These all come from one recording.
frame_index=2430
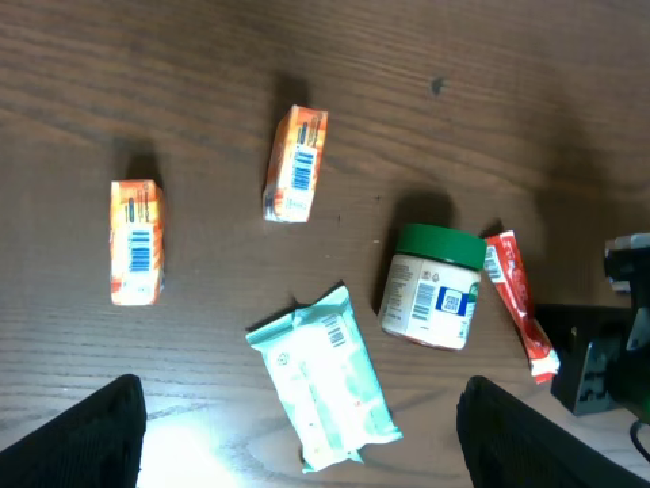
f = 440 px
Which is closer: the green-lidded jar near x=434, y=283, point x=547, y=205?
Of point x=547, y=205 and the green-lidded jar near x=434, y=283, the one nearer the lens is the green-lidded jar near x=434, y=283.
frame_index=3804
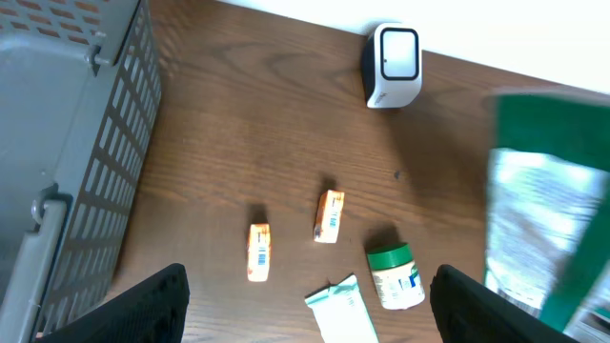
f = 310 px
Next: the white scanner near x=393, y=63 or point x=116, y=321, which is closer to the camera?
Depth-wise, of the white scanner near x=393, y=63 and point x=116, y=321, the nearer is point x=116, y=321.
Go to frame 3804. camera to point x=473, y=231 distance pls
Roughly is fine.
Seen from the camera, point x=473, y=231 lies at a depth of 561 mm.
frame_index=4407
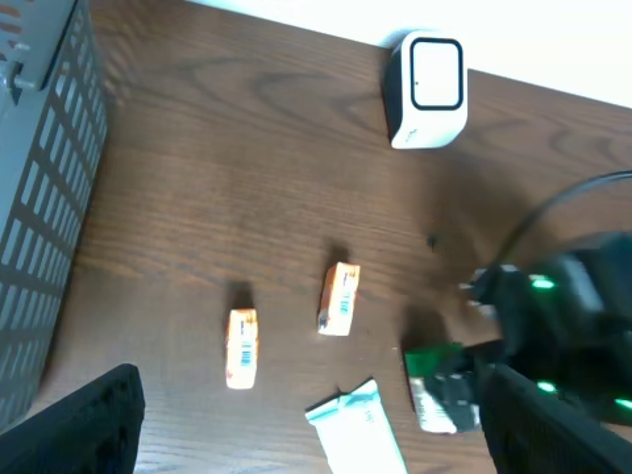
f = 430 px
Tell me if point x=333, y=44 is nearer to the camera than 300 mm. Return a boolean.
False
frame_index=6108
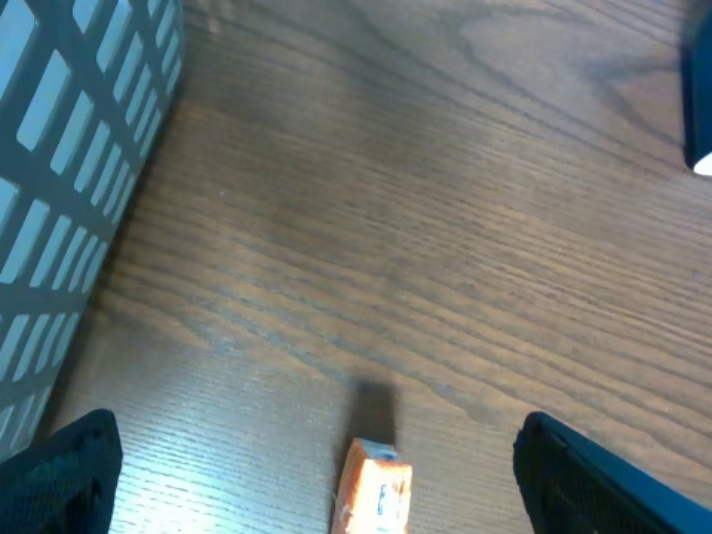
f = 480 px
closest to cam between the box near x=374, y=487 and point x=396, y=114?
Between the box near x=374, y=487 and point x=396, y=114, the one closer to the camera is the box near x=374, y=487.
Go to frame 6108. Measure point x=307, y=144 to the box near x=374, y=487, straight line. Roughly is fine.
The distance of point x=307, y=144 from the box near x=374, y=487 is about 200 mm.
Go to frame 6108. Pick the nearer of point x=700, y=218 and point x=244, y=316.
Depth-wise, of point x=700, y=218 and point x=244, y=316, the nearer is point x=244, y=316.
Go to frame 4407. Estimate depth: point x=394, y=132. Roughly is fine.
The picture puts point x=394, y=132 at a depth of 544 mm.
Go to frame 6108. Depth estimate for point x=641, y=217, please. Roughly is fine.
The z-distance from the camera to point x=641, y=217 is 341 mm.
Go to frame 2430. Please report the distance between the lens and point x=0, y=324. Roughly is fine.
From the lens, point x=0, y=324 is about 273 mm away.
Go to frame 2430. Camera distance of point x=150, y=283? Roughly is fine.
The distance from the camera to point x=150, y=283 is 256 mm.
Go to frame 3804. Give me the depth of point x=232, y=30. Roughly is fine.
The estimated depth of point x=232, y=30 from the camera is 532 mm.
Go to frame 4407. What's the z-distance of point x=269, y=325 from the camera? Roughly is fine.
The distance from the camera to point x=269, y=325 is 475 mm.
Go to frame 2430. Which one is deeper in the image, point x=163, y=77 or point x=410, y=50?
Of point x=410, y=50 and point x=163, y=77, the one with the larger depth is point x=410, y=50.
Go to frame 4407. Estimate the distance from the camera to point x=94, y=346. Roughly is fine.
Looking through the camera, point x=94, y=346 is about 425 mm away.
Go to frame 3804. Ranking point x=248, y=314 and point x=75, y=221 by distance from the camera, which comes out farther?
From the camera's viewpoint, the farther of point x=248, y=314 and point x=75, y=221 is point x=248, y=314.
